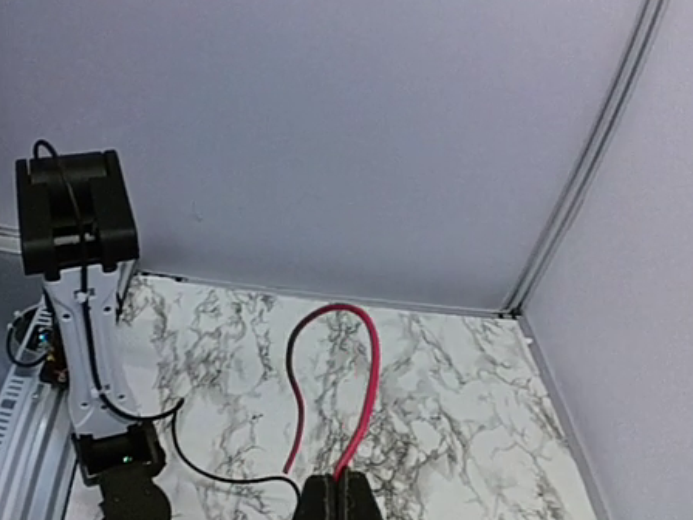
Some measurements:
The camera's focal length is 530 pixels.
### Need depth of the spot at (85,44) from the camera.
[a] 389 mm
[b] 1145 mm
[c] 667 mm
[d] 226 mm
c

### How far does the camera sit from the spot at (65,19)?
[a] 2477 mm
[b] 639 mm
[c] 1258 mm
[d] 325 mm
b

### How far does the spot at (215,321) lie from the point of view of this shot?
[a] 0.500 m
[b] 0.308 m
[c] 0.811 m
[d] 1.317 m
c

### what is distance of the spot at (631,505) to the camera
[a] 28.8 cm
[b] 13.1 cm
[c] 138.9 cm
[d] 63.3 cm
d

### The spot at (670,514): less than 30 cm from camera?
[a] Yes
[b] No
b

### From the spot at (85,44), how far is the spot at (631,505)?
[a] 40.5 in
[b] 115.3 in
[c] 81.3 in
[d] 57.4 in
a

